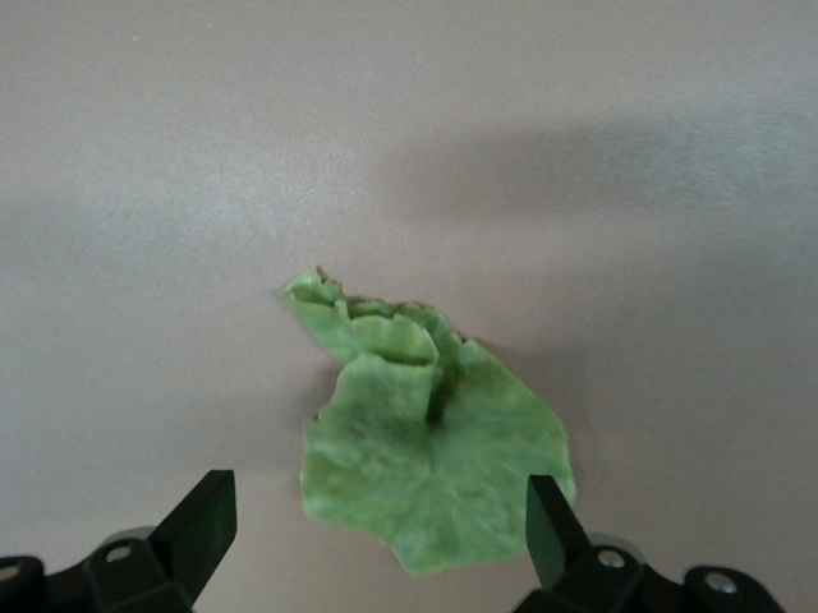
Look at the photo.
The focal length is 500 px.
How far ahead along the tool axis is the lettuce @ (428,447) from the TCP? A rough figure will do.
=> 44 millimeters.
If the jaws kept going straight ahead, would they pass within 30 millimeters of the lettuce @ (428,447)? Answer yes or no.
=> Yes.
